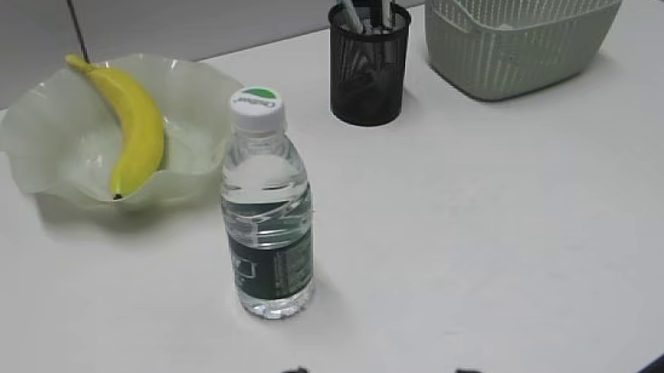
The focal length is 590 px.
Give me the range from the camera to the bottle. (Unit: centimetres) -> 37.4 cm
How wide do my fingers need to spread to hold the bottle? (Unit: centimetres) -> 5.7 cm
